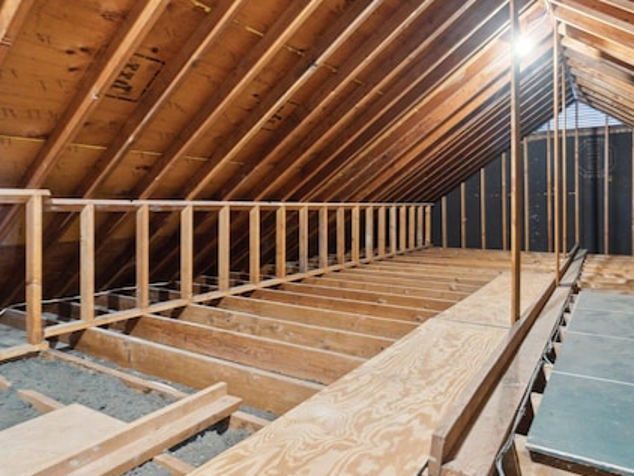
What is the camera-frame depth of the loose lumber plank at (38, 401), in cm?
201.6
